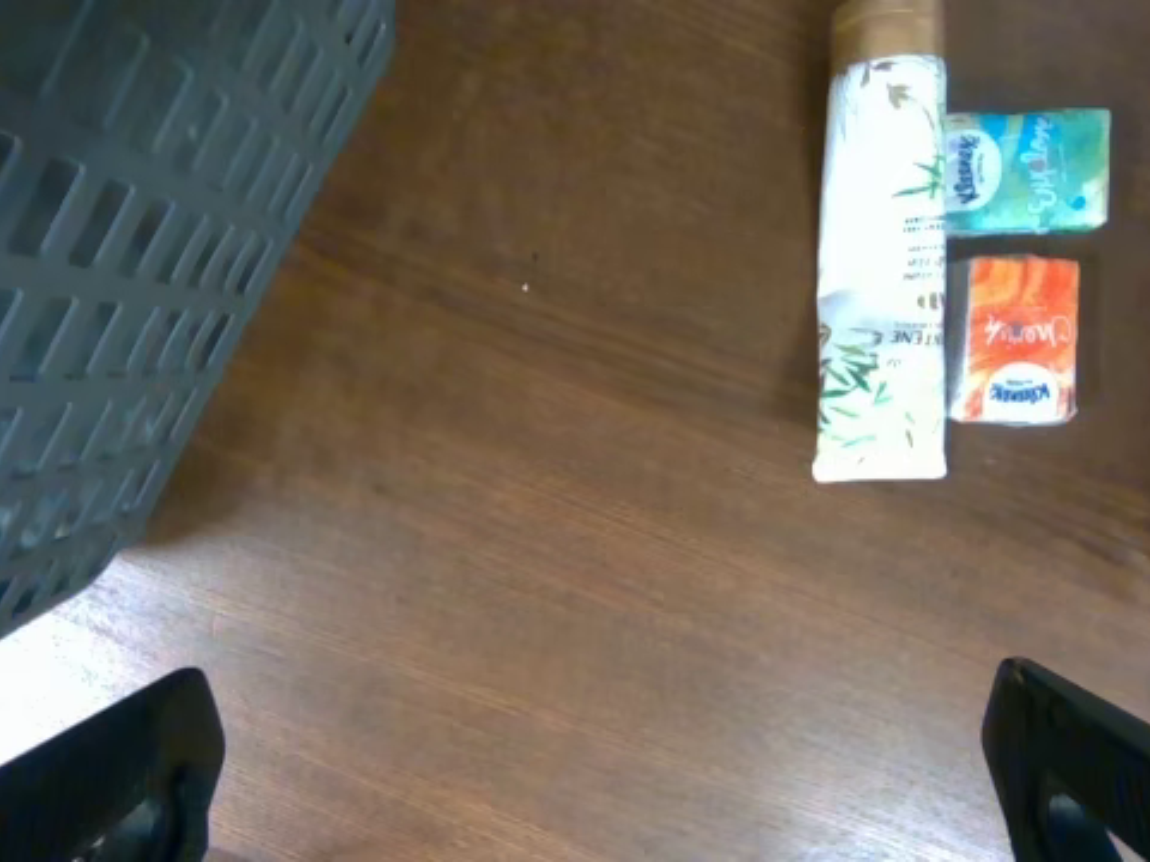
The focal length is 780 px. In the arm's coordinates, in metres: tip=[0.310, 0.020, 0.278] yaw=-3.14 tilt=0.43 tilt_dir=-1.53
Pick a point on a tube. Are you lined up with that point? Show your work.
Tube: pixel (885, 180)
Where the gripper would land: (615, 486)
Error right in the picture ≈ 0.113 m
Error up in the picture ≈ 0.136 m
Picture right, in the arm's axes = (cos(yaw), sin(yaw)) = (cos(-3.14), sin(-3.14)) = (-1.000, -0.002)
Picture up, in the arm's axes = (-sin(yaw), cos(yaw)) = (0.002, -1.000)
Move = error right × picture right + error up × picture up = 0.113 × (-1.000, -0.002) + 0.136 × (0.002, -1.000) = (-0.113, -0.136) m
New position = tip + move = (0.310, 0.020) + (-0.113, -0.136) = (0.197, -0.116) m
Distance to move = √((-0.113)² + (-0.136)²) = 0.177 m
Lined up (within 0.02 m)? 0.177 ≥ 0.02, so no
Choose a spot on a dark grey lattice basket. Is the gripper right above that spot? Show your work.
Dark grey lattice basket: pixel (92, 142)
Where the gripper would land: (615, 486)
Error right in the picture ≈ -0.136 m
Error up in the picture ≈ 0.104 m
Picture right, in the arm's axes = (cos(yaw), sin(yaw)) = (cos(-3.14), sin(-3.14)) = (-1.000, -0.002)
Picture up, in the arm's axes = (-sin(yaw), cos(yaw)) = (0.002, -1.000)
Move = error right × picture right + error up × picture up = -0.136 × (-1.000, -0.002) + 0.104 × (0.002, -1.000) = (0.136, -0.104) m
New position = tip + move = (0.310, 0.020) + (0.136, -0.104) = (0.446, -0.084) m
Distance to move = √(0.136² + (-0.104)²) = 0.171 m
Lined up (within 0.02 m)? 0.171 ≥ 0.02, so no
